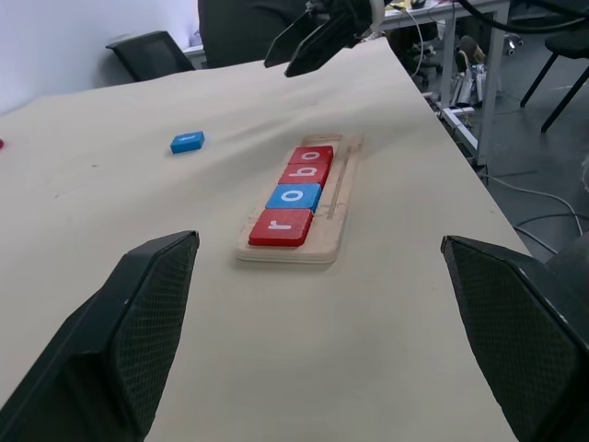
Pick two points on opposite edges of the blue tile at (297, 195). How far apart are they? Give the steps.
Physical size ≈ 3.1 cm
Edges: (272, 194), (319, 197)
Size in pixels = √((319 - 272)² + (197 - 194)²) = 47 px
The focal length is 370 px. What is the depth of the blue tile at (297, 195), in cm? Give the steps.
Distance = focal length × physical size / size in pixels = 370 × 3.1 / 47 = 24.4 cm
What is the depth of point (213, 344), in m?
0.148
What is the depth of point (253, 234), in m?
0.196
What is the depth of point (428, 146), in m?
0.283
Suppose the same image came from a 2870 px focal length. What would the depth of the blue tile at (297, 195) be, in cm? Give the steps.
Distance = focal length × physical size / size in pixels = 2870 × 3.1 / 47 = 189.3 cm
